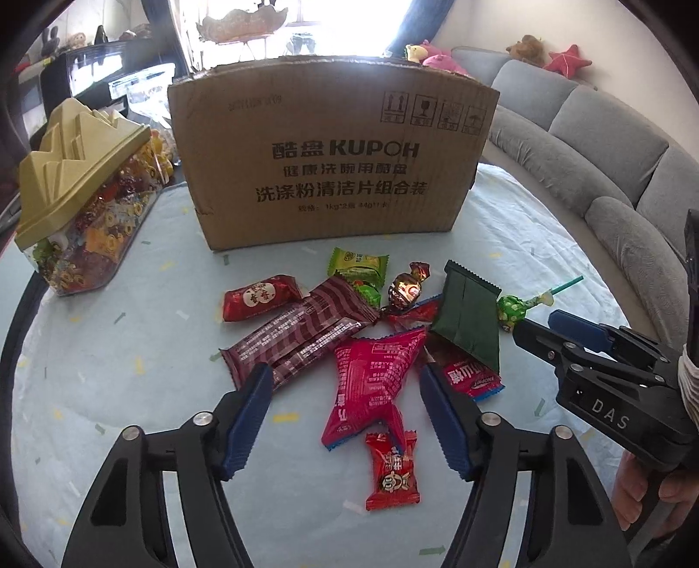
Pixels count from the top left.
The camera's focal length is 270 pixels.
What's the range from the camera to the magenta packet at 371,384? [centimeters]
12.1cm.
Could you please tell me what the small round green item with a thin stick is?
It is a lollipop in a green wrapper.
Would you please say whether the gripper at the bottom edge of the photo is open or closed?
The gripper is open, with its two jaws apart.
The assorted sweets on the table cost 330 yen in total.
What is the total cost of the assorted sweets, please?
330 yen
Could you estimate how far the green lollipop at 511,308 is from the camera? [centimeters]
17.0cm.
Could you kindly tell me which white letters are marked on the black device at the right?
The white letters on it read "DAS".
